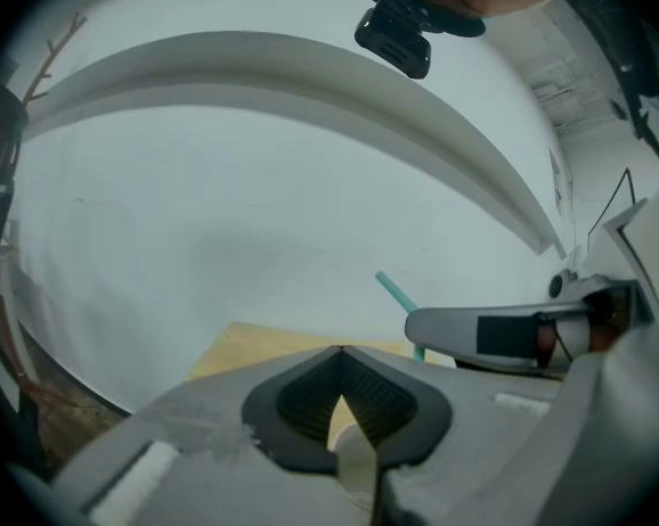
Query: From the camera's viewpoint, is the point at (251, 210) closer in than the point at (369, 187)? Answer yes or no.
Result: Yes.
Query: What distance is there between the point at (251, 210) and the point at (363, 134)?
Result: 39.0 cm.
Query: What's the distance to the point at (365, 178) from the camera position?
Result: 45.3 cm.
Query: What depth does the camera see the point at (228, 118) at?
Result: 34.3 cm.
